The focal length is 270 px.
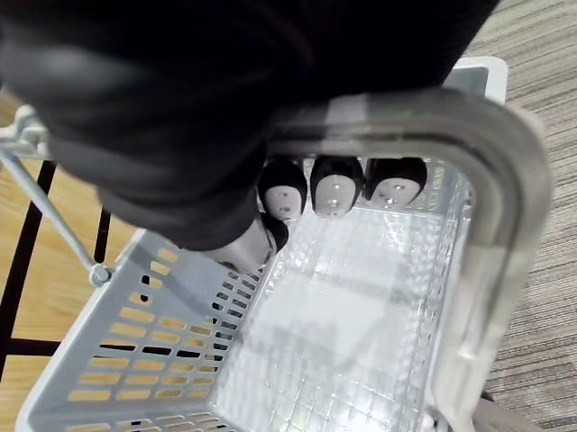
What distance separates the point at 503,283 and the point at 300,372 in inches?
12.46

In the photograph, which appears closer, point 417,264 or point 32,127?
point 32,127

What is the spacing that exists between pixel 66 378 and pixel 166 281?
0.11 m

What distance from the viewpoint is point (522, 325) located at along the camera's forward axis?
0.41 m

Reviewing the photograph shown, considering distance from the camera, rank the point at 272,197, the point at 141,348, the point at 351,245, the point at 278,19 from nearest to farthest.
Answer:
the point at 278,19 → the point at 272,197 → the point at 141,348 → the point at 351,245

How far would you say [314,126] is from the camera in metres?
0.07

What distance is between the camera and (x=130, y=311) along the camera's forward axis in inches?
10.08

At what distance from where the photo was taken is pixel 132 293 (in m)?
0.26

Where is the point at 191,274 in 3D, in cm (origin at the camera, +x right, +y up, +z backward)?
(-9.8, -5.3, -29.7)

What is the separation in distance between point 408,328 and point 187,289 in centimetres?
25.3

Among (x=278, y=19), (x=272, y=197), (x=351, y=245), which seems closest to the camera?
(x=278, y=19)

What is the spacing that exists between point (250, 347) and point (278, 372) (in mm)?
49

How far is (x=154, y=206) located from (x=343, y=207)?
6.6 centimetres

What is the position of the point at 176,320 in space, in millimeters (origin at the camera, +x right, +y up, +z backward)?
(-113, -102, -295)

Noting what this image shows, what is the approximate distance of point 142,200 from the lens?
0.204ft

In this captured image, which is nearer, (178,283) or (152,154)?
(152,154)

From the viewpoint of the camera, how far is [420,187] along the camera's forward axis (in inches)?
3.64

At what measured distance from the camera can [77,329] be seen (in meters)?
0.23

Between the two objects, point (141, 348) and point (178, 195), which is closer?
point (178, 195)

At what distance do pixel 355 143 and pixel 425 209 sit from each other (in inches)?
12.64

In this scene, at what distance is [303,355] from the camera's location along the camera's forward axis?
0.34 metres

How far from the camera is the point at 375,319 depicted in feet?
1.07

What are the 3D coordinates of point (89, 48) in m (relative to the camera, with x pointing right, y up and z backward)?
(-0.028, 0.027, -0.040)
